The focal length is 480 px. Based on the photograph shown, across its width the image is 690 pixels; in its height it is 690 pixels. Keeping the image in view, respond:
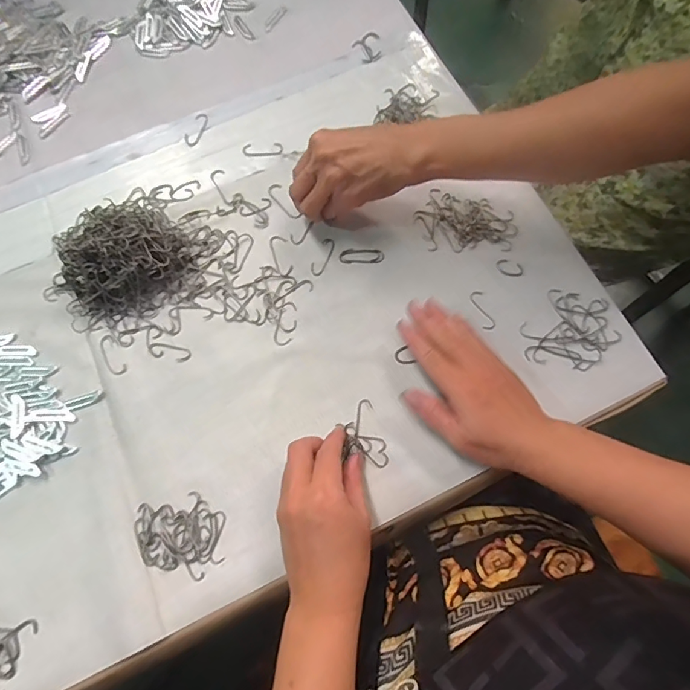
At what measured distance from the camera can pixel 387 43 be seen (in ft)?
1.77

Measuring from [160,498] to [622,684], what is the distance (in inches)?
13.72

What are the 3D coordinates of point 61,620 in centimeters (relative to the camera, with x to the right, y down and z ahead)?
(-22.7, 22.1, 39.3)

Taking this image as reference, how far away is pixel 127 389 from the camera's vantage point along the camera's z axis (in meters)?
0.45

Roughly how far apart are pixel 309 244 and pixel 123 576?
1.092 ft

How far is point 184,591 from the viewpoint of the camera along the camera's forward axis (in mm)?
393

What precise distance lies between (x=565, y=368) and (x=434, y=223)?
187 mm

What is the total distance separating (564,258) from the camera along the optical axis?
1.500 feet

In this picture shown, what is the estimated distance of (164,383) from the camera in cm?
44.4

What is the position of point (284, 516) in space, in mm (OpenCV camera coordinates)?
(-44, 126, 353)

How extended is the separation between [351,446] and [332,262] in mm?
179

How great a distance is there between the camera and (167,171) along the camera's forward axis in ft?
1.67

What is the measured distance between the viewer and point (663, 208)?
54.4 cm

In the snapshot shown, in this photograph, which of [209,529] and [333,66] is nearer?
[209,529]

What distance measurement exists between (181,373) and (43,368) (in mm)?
133

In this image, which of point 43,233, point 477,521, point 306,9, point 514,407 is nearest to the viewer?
point 514,407

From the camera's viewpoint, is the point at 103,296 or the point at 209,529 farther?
the point at 103,296

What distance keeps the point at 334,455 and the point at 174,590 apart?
0.17 m

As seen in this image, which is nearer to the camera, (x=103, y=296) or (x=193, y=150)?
(x=103, y=296)

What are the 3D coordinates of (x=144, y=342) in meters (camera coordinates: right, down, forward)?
(-0.190, -0.002, 0.458)

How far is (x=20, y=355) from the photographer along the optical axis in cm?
46.0

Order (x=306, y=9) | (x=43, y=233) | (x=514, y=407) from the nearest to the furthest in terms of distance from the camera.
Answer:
(x=514, y=407) → (x=43, y=233) → (x=306, y=9)

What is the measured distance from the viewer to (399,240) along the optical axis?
18.62 inches
